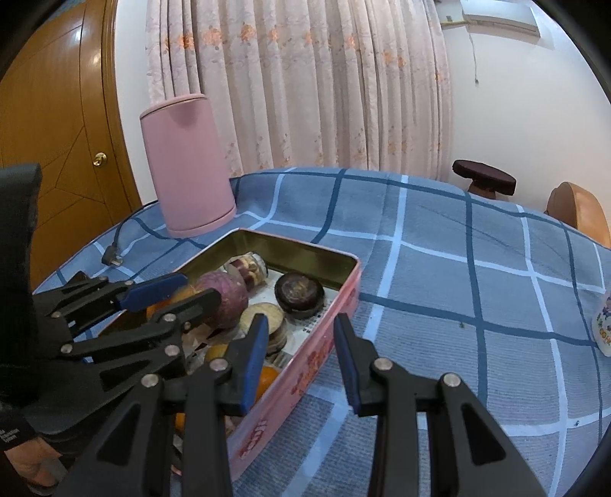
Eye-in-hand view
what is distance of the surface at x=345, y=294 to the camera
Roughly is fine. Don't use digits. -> Seventeen centimetres
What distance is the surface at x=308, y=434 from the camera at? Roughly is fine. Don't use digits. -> Twelve centimetres
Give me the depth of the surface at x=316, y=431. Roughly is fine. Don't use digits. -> Twelve centimetres
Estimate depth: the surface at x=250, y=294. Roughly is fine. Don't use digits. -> Twenty-four centimetres
